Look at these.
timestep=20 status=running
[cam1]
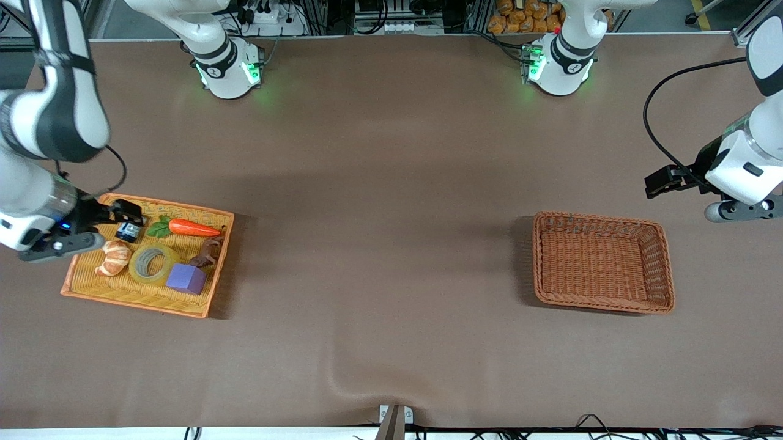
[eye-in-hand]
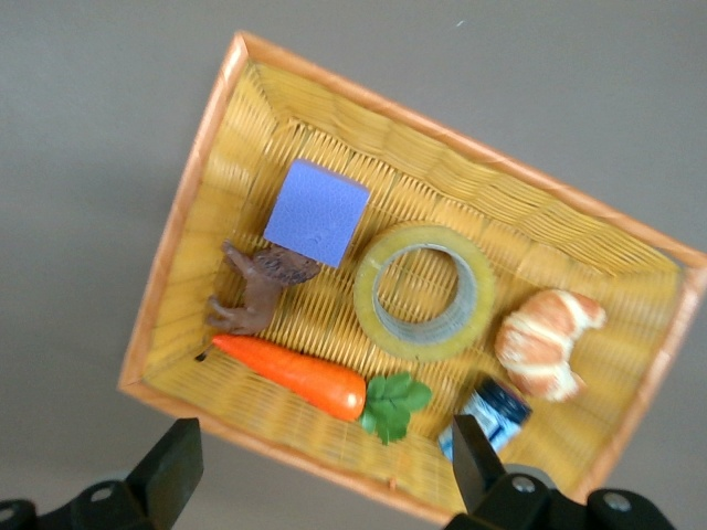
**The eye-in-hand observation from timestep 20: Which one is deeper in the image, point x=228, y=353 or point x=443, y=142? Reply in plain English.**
The farther one is point x=228, y=353.

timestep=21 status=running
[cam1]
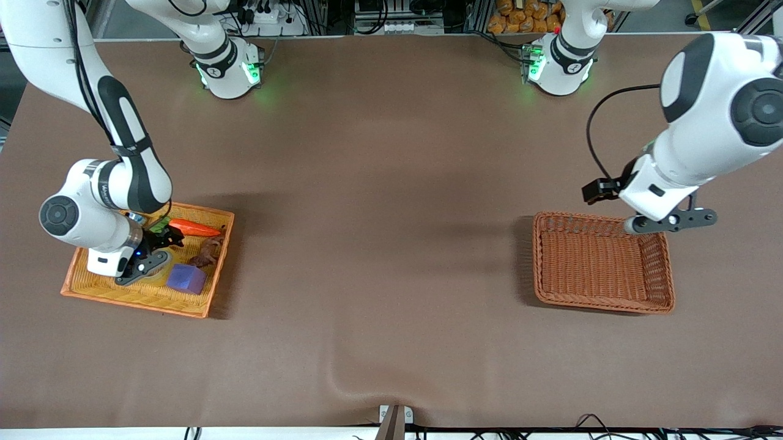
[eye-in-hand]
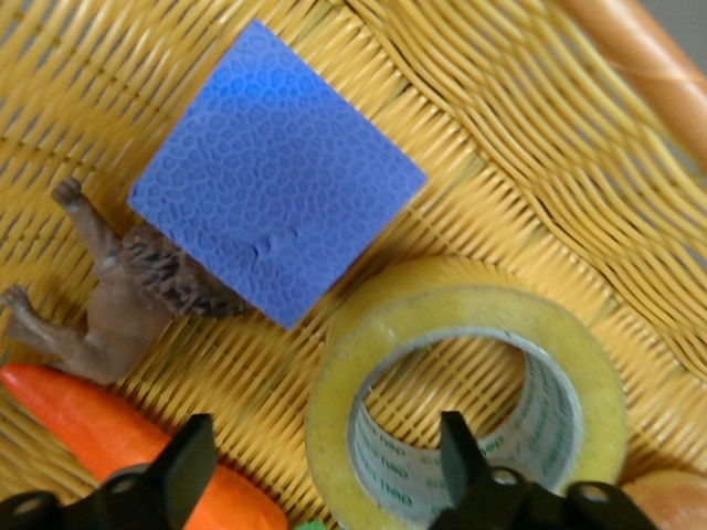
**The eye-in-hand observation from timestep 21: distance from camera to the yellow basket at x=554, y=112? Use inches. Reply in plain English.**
Close to 5.2 inches.

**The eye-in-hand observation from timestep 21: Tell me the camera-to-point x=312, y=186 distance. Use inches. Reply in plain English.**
Maybe 4.4 inches.

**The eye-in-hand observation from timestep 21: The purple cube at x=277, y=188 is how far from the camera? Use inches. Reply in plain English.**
It's 4.4 inches away.

